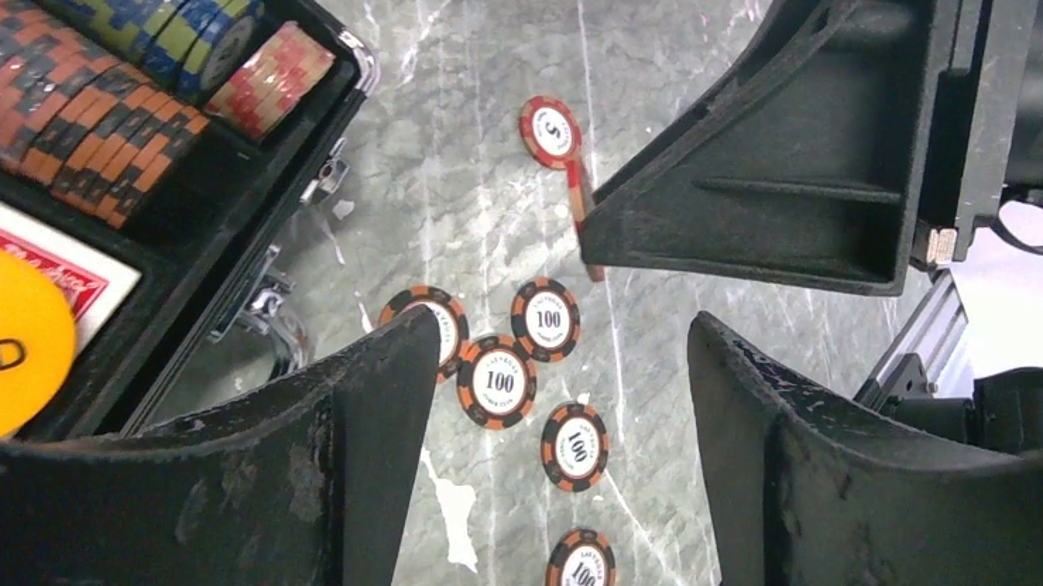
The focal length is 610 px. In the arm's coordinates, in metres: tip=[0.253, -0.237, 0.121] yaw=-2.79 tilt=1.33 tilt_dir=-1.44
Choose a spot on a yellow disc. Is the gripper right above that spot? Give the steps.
Yellow disc: pixel (33, 335)
Going straight down, the gripper lands at: (367, 373)
Error right in the picture ≈ -0.096 m
Error up in the picture ≈ -0.006 m, after correcting for the viewing angle (in raw pixels, the point is above the landing spot)
Picture right, in the arm's axes = (cos(yaw), sin(yaw)) = (cos(-2.79), sin(-2.79)) = (-0.939, -0.344)
Picture up, in the arm's axes = (-sin(yaw), cos(yaw)) = (0.344, -0.939)
Move = error right × picture right + error up × picture up = -0.096 × (-0.939, -0.344) + (-0.006) × (0.344, -0.939) = (0.088, 0.039) m
Goal = tip + move = (0.253, -0.237) + (0.088, 0.039) = (0.341, -0.198) m
Distance to move = √(0.088² + 0.039²) = 0.096 m
Lined up (within 0.02 m)? 0.096 ≥ 0.02, so no
